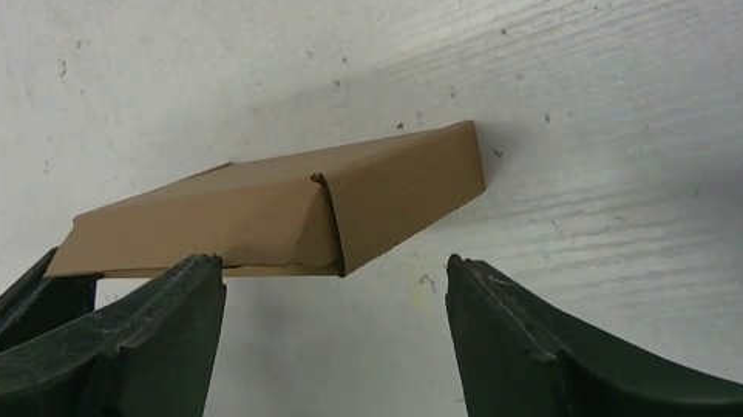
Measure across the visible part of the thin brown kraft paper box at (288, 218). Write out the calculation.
Actual size ≈ 15.6 cm
Endpoints: (52, 261), (484, 183)
Size in the image = √((484 - 52)² + (261 - 183)²) = 439 px
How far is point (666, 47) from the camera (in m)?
0.169
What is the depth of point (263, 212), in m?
0.153
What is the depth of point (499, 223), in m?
0.212
